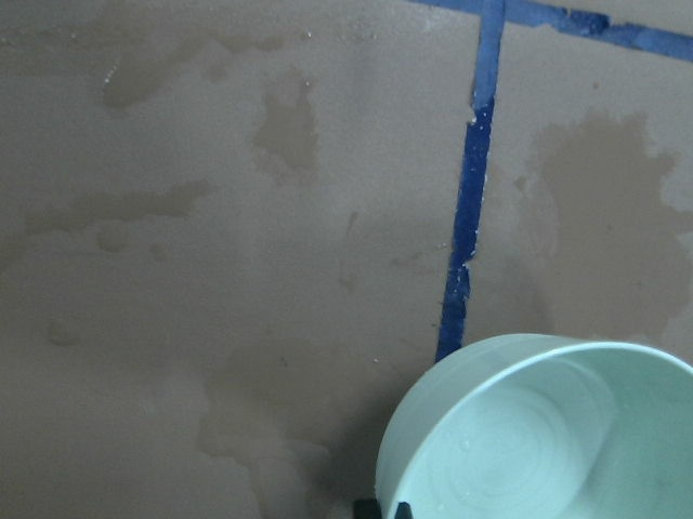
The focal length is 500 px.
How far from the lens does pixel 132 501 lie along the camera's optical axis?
18.5cm

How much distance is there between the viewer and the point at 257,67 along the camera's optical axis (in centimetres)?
17.8

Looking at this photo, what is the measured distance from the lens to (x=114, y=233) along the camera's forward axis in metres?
0.174

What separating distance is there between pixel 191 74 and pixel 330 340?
0.108m

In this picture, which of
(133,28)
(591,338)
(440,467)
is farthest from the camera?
(591,338)

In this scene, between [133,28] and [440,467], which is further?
[440,467]

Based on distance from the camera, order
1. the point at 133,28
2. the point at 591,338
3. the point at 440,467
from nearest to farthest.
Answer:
1. the point at 133,28
2. the point at 440,467
3. the point at 591,338

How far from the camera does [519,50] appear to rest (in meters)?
0.195

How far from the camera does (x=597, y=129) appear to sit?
0.204m

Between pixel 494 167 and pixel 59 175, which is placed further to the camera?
pixel 494 167

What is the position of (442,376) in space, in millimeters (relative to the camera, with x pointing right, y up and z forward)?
(32, -39, 170)

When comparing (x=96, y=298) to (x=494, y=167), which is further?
(x=494, y=167)

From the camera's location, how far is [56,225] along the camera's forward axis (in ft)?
0.561

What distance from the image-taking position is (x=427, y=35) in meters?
0.188

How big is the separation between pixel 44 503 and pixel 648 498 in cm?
22.0

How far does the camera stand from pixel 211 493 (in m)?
0.190

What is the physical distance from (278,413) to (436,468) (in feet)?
0.209

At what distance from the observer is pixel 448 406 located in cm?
15.5

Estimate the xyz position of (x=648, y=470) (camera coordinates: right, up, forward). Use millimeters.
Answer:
(112, -78, 186)

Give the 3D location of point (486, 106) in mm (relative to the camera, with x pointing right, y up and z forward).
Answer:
(54, 60, 195)

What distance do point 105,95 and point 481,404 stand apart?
0.175 metres

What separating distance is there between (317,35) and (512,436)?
0.169m
